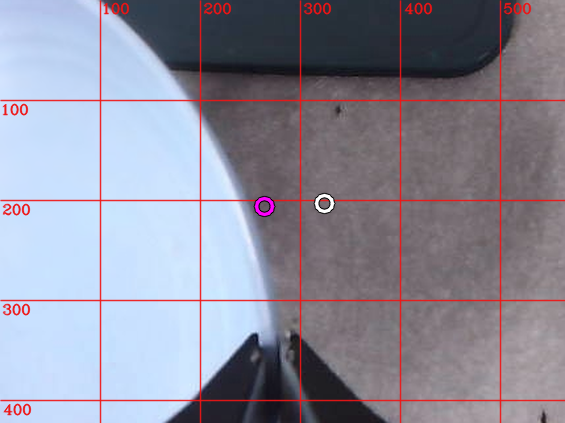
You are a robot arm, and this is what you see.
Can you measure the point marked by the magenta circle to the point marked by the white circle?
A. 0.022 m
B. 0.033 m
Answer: B
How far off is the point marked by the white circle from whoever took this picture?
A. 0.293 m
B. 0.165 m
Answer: A
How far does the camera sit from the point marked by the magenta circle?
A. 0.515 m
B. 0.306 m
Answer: B
